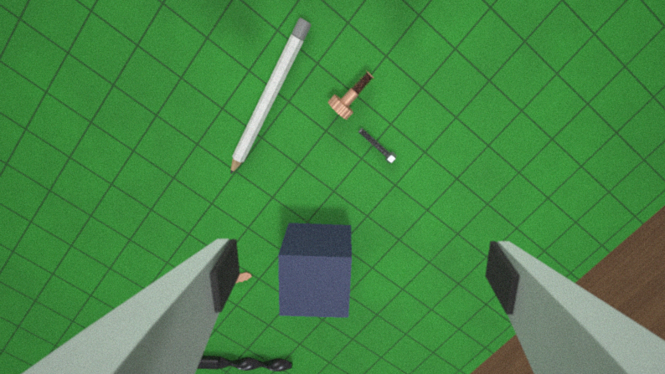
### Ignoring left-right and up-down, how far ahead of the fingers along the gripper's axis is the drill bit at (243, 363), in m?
0.173 m

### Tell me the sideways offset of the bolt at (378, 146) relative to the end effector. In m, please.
right by 0.016 m

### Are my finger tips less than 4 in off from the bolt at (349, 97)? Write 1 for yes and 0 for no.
0

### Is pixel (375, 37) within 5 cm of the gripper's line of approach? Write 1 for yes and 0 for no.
0

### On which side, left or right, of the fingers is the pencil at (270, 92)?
left

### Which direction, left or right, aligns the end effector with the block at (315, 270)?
left

